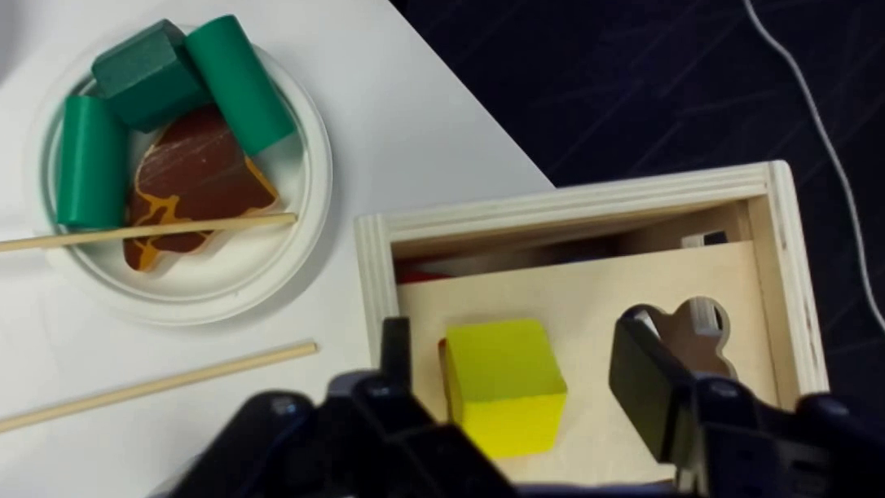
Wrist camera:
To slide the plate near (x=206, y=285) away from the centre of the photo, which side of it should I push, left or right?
right
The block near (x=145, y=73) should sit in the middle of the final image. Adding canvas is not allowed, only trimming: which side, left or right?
right
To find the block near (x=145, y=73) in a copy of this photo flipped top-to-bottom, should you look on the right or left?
left
